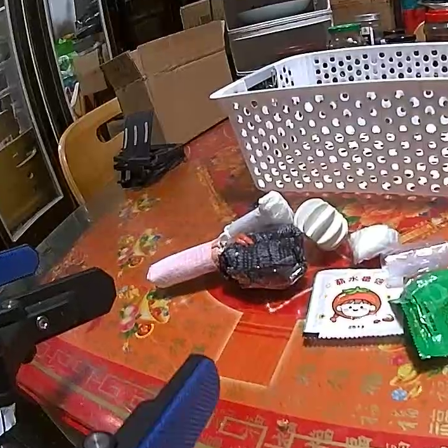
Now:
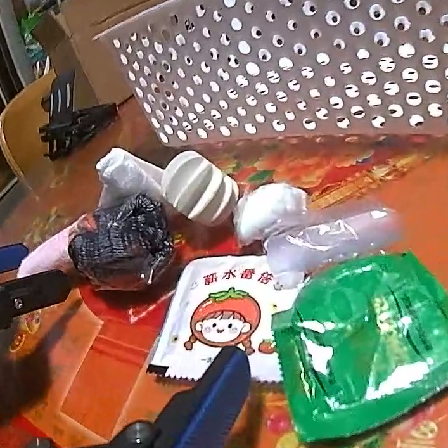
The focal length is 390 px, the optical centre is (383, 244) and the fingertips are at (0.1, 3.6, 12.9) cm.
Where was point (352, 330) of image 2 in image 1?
[442, 305]
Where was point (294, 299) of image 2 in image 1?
[401, 292]
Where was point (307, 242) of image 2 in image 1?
[406, 260]
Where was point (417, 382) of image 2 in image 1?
out of view
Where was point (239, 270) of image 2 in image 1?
[359, 276]
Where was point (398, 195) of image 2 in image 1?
out of view
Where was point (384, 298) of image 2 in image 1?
out of view
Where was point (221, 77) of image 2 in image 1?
[325, 147]
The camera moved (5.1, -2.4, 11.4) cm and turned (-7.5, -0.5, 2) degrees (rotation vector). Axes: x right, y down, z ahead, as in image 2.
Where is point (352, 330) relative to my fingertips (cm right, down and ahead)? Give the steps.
In image 1: (442, 305)
Lens distortion: small
With the camera's turn undone = (442, 305) rotated by (7.5, 0.5, -2) degrees = (446, 251)
Shift in x = 446 - 352 = 94 px
Pixels from centre = 446 - 383 = 63 px
Depth = (focal length * move right - pixels from centre * move ahead) / shift = (390 * 5.1 - 63 * 11.4) / 94 = (1989 - 718.2) / 94 = 1270.8 / 94 = 13.5 cm
Right of the camera = (x - centre x) * depth / focal length = (352 - 383) * 13.5 / 390 = -1.1 cm
Down from the camera = (y - centre y) * depth / focal length = (330 - 244) * 13.5 / 390 = 3.0 cm
Offset = (right, down, depth) - fingertips = (-1.1, 3.0, 13.5) - (0.1, 3.6, 12.9) = (-1.2, -0.6, 0.6) cm
Between the fingers? maybe
